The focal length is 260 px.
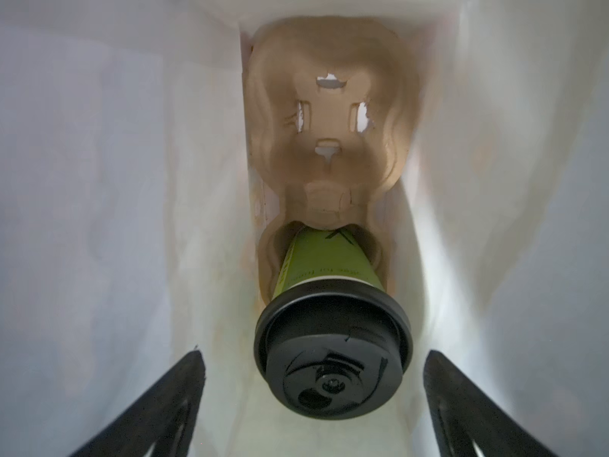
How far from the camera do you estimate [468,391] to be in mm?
71

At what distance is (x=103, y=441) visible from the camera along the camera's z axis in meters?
0.065

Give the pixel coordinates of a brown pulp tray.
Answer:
(331, 118)

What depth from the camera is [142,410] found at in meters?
0.075

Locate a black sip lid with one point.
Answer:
(333,356)

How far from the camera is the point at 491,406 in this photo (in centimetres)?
6.4

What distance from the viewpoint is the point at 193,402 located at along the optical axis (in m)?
0.096

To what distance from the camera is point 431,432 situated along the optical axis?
16.0 centimetres
